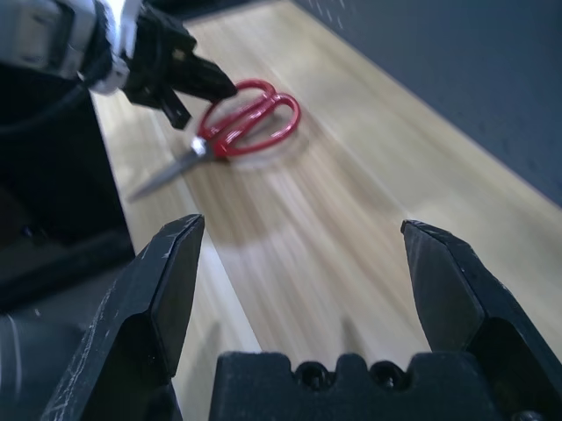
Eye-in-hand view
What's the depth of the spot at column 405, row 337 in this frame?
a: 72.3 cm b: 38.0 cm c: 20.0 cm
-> c
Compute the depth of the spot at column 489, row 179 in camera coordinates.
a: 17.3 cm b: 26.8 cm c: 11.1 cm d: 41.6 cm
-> b
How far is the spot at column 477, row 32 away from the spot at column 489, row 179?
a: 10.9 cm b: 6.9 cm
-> a
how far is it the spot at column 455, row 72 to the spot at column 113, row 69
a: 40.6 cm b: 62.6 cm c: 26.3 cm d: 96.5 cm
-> c
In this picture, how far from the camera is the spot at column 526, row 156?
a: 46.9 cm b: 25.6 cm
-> b
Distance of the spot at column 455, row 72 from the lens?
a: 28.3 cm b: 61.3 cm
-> a
